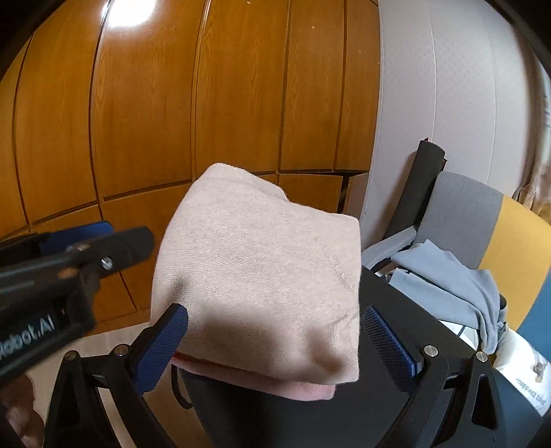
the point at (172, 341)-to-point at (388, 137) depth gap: 99 cm
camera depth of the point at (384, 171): 118 cm
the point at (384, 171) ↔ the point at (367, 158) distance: 14 cm
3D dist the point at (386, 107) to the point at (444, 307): 117 cm
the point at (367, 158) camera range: 120 cm
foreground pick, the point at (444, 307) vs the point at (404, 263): the point at (444, 307)
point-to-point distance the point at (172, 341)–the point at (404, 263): 82 cm
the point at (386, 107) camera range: 99 cm
